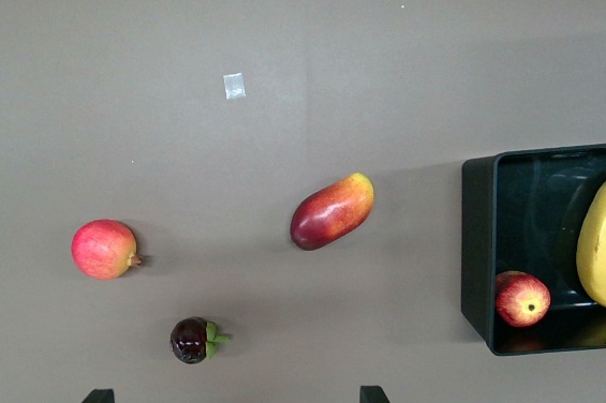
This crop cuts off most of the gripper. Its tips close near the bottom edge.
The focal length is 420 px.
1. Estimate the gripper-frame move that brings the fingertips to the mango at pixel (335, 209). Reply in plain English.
In the gripper's frame, the offset from the fingertips to the mango at pixel (335, 209) is 3.7 inches right, 2.7 inches up and 13.6 inches forward.
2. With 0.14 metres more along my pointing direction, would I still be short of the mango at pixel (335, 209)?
Yep
